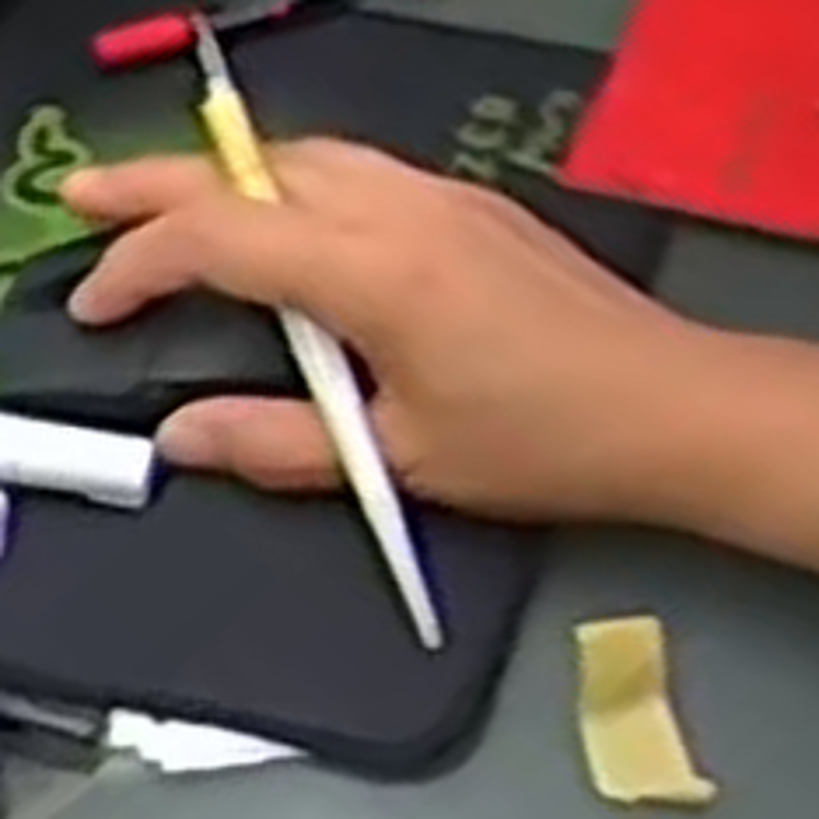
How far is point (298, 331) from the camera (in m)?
0.573
